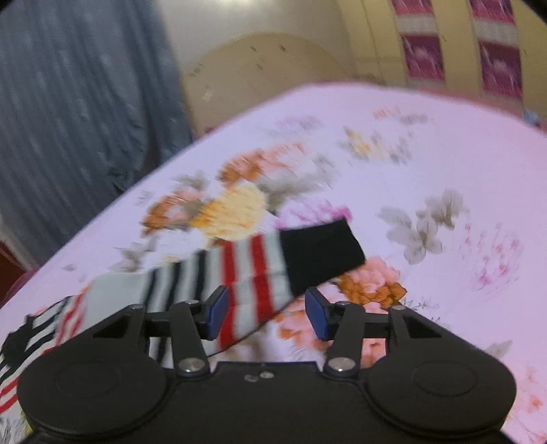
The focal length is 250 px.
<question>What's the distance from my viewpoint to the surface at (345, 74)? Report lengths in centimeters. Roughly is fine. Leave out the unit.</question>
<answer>206</answer>
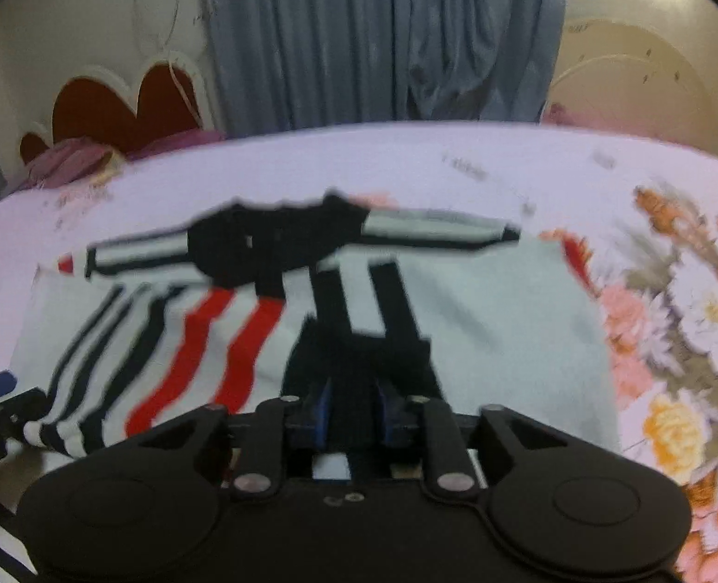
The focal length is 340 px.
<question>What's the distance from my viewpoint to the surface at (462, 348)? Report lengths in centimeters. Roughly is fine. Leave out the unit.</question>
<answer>18</answer>
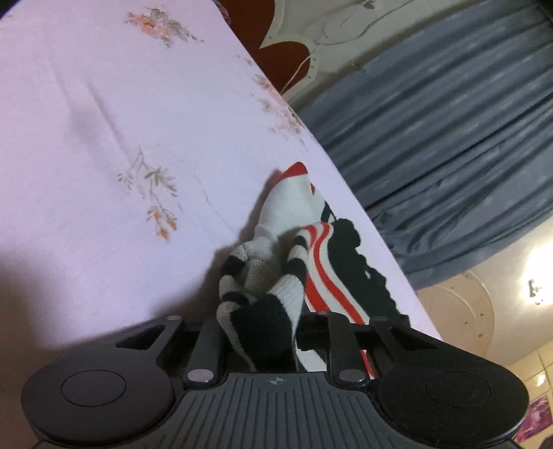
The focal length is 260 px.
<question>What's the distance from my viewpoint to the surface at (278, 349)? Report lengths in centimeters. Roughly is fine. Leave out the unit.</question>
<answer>9</answer>
